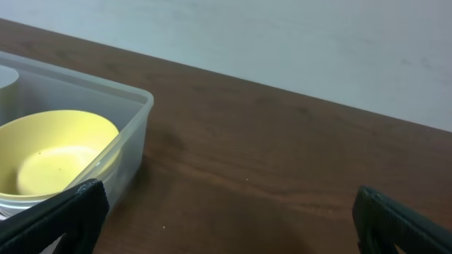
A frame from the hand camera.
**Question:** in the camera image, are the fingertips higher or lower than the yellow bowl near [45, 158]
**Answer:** lower

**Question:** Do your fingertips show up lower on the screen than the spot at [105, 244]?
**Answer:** no

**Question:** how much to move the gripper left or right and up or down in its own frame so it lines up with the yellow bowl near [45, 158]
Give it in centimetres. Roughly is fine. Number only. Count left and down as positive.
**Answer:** (+18, +8)

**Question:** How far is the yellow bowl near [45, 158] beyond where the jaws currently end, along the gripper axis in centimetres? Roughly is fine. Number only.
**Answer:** 14

